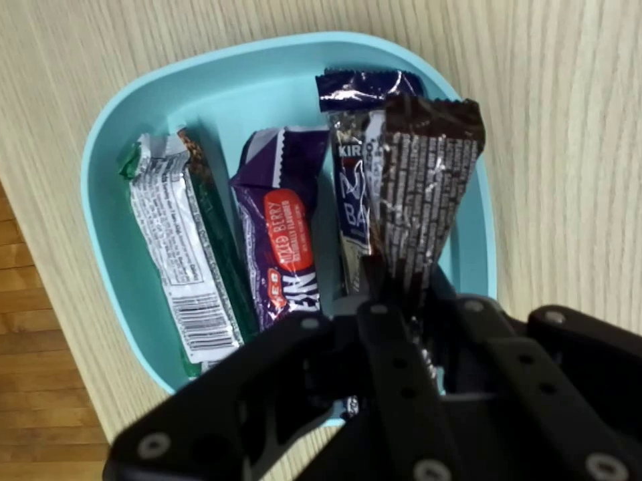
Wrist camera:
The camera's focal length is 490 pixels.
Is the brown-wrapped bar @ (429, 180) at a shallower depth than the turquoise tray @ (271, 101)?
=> yes
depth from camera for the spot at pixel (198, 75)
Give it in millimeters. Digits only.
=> 210
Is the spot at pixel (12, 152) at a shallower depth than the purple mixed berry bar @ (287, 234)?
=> no
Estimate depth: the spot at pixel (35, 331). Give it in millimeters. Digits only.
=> 1245
